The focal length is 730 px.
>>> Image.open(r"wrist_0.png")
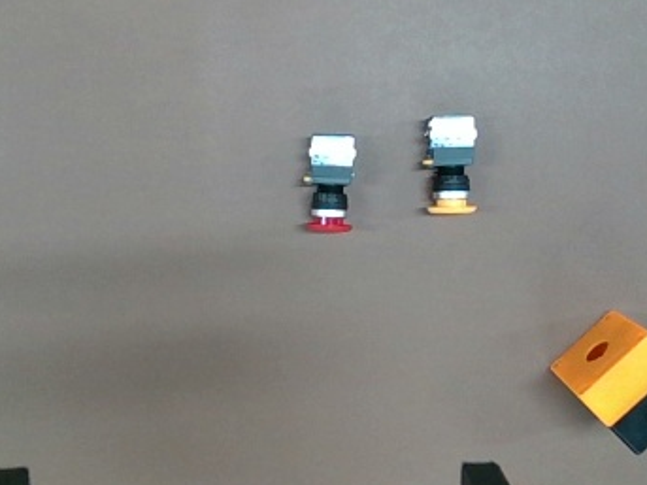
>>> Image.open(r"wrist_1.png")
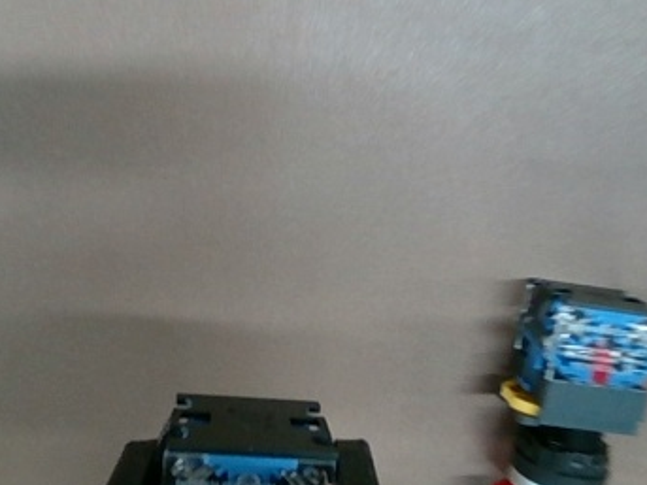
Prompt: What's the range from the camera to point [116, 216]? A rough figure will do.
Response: about 0.22 m

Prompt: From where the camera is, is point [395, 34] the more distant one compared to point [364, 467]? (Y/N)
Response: Y

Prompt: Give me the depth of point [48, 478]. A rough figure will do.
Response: about 0.24 m

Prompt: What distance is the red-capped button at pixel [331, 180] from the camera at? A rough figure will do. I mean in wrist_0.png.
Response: about 0.57 m

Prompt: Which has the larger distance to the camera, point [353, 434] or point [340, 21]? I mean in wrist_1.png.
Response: point [353, 434]

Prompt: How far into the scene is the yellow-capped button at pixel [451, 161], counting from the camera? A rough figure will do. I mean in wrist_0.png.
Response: about 0.57 m

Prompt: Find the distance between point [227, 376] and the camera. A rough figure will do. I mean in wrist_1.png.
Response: about 0.24 m

